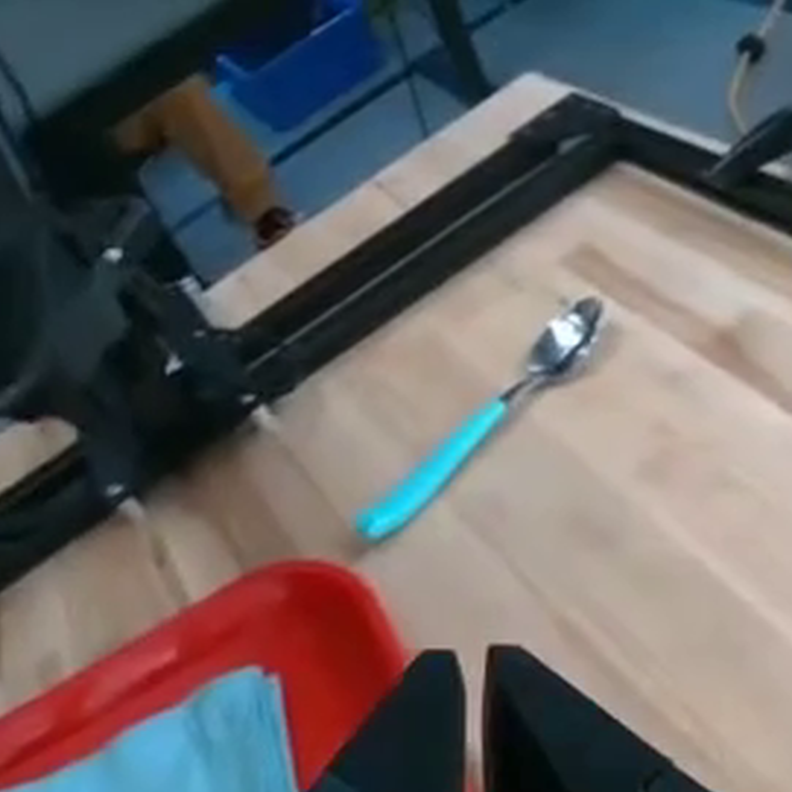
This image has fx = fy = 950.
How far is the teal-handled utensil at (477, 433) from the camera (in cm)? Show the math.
Physical size ≈ 18.9 cm
Endpoints: (371, 540), (603, 308)
Apparent size = √((603 - 371)² + (540 - 308)²) = 328 px
Depth = focal length · physical size / apparent size = 950 · 18.9 / 328 = 54.7 cm
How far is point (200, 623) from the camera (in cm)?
52.4
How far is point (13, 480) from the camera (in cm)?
71.9
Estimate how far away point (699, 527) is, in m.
0.45
